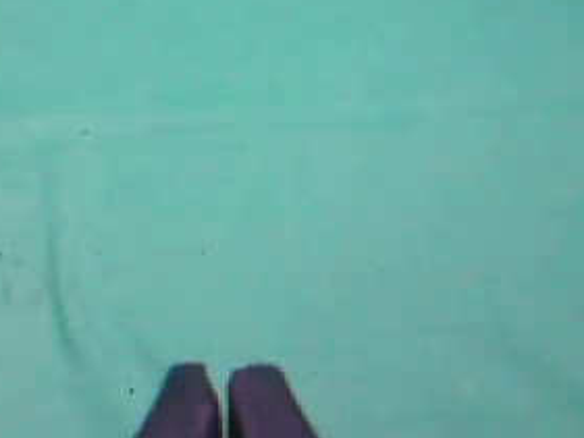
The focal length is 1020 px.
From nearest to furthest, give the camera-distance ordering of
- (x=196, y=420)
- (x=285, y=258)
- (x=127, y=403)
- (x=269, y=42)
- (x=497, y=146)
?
(x=196, y=420), (x=127, y=403), (x=285, y=258), (x=497, y=146), (x=269, y=42)

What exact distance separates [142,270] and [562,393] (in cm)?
13.2

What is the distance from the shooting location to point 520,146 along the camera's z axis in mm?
367

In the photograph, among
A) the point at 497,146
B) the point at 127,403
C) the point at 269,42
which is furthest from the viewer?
the point at 269,42

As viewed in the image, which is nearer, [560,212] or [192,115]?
[560,212]

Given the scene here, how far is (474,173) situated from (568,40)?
0.094 metres

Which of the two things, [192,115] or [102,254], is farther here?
[192,115]

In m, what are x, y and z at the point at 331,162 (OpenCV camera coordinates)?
(0.014, -0.020, 0.366)

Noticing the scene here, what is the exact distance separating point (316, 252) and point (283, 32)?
135 mm

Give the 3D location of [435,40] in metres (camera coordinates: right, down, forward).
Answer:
(0.059, -0.074, 0.422)

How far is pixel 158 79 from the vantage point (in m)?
0.411

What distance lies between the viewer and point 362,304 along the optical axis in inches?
12.40

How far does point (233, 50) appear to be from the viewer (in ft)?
1.390

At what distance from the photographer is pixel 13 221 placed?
1.153ft

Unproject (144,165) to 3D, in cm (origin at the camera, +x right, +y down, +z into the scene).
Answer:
(-5.4, -2.0, 37.1)

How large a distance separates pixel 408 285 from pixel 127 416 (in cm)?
9.4

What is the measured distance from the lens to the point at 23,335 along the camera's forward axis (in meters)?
0.312

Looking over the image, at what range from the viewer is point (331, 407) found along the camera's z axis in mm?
288

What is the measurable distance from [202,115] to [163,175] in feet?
0.122

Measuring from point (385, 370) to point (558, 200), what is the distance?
9.3 cm

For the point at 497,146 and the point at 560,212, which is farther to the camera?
the point at 497,146

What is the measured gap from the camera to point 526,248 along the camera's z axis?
32.9 centimetres

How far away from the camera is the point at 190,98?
0.400 meters
